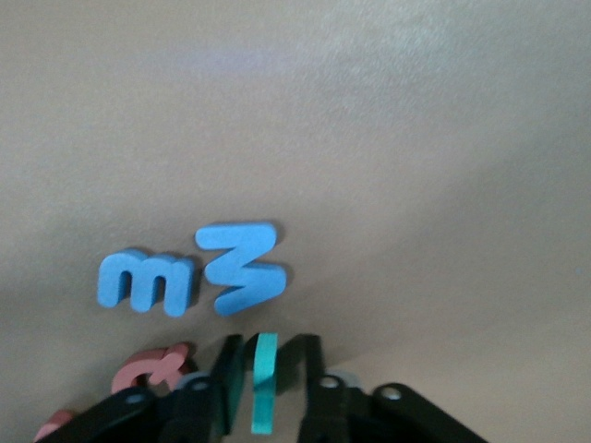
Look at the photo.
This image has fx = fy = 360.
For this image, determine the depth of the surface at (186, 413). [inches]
3.9 in

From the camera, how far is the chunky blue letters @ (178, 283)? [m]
0.147 m

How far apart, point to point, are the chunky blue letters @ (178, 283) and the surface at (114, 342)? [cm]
4.5 cm

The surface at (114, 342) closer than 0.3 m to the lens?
Yes

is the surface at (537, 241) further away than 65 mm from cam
Yes

